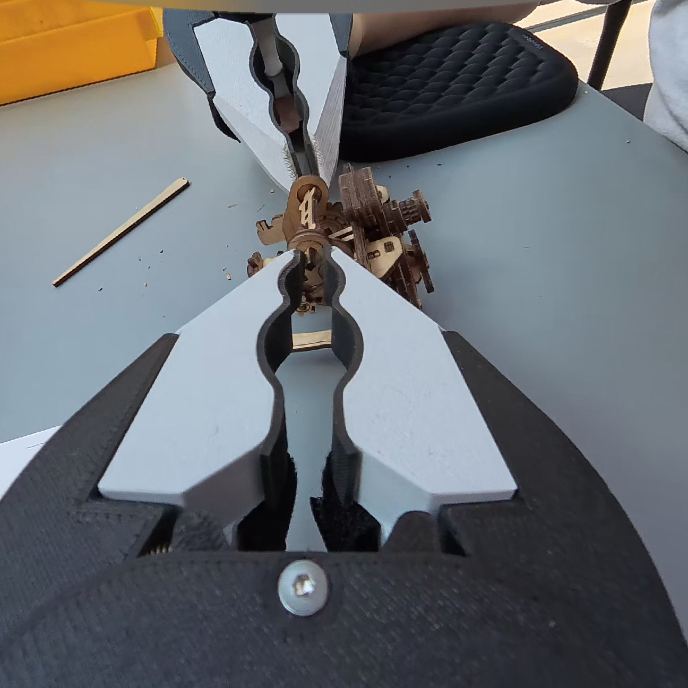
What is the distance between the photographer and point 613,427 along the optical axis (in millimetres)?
171

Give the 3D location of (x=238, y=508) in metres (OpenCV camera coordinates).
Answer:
(-0.018, 0.027, 0.075)

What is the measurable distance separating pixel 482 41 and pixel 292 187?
24.6cm

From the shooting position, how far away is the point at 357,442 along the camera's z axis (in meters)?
0.074

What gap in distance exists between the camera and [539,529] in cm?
6.5

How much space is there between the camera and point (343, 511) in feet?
0.535

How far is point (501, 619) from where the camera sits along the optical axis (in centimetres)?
5.3

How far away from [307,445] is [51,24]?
0.410 metres

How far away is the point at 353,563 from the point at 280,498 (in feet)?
0.376

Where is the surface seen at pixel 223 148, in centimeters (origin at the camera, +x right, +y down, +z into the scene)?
(-8.7, -14.2, 28.9)

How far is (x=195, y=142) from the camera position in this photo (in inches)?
11.71

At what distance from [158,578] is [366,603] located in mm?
25

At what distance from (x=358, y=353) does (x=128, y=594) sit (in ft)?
0.183

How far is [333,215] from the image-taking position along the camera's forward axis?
16.1cm

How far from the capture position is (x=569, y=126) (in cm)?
26.6

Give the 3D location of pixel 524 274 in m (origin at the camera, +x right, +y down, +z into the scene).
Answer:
(0.087, -0.035, 0.210)

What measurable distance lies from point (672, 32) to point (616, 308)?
171mm

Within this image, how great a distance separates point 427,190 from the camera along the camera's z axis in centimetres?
24.7
